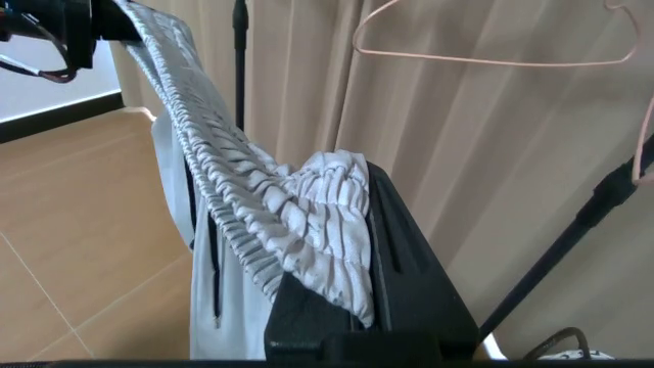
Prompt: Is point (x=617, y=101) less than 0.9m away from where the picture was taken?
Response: Yes

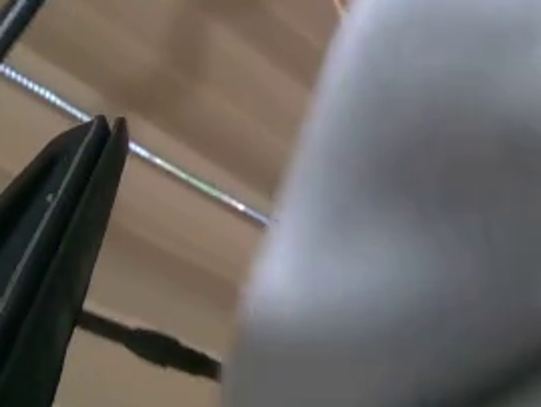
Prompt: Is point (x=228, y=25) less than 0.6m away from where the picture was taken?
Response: No

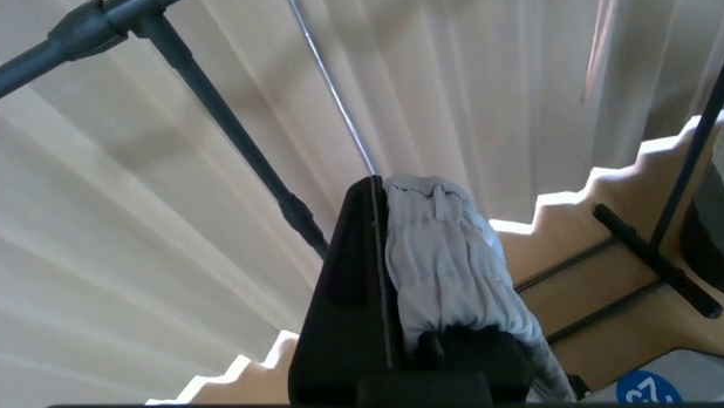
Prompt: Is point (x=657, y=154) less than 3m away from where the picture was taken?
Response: Yes

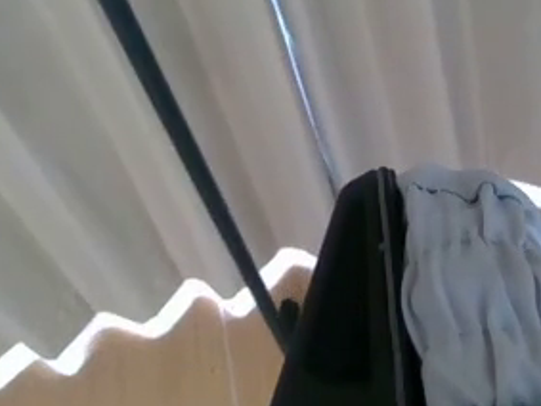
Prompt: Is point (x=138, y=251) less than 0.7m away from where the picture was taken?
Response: No

